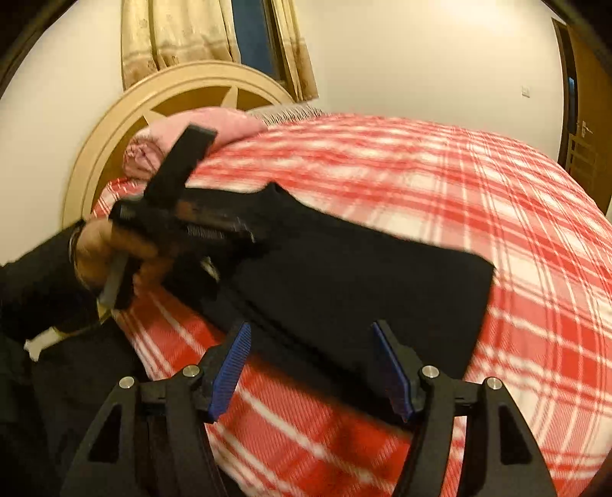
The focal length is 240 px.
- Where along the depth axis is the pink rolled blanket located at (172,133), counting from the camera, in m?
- That's 0.649 metres.
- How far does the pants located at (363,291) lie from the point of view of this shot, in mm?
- Looks like 170 millimetres.
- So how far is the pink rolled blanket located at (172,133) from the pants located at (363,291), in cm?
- 85.6 centimetres or so.
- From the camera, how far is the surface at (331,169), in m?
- Roughly 0.363 metres from the viewpoint.
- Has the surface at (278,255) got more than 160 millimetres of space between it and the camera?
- yes
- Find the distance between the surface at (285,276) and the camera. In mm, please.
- I'd say 189 millimetres.
